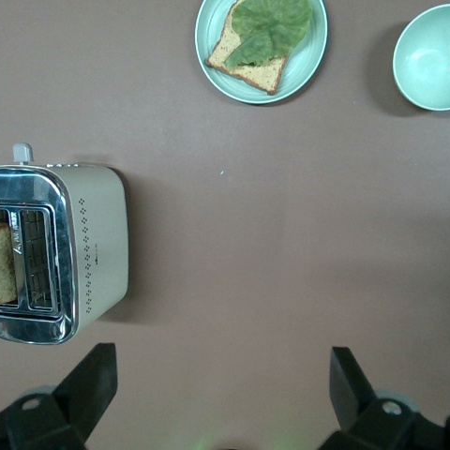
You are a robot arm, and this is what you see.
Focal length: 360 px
What advance is still needed to bring the fingertips level with the toaster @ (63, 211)?
30.5 cm
What is the two-direction offset between the gripper axis and the toaster?
22.5 cm to the left, then 5.8 cm up
